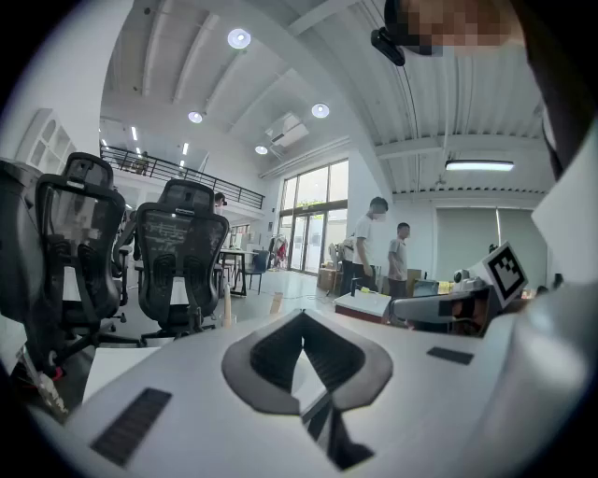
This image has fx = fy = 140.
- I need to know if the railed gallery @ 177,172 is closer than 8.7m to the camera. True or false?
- true
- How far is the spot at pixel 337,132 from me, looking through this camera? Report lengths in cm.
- 408.2cm.
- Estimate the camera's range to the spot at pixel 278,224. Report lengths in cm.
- 617.3cm.
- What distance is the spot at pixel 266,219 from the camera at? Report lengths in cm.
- About 641.7cm.
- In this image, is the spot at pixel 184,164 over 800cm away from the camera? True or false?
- false
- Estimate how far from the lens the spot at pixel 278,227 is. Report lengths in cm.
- Looks like 616.3cm.
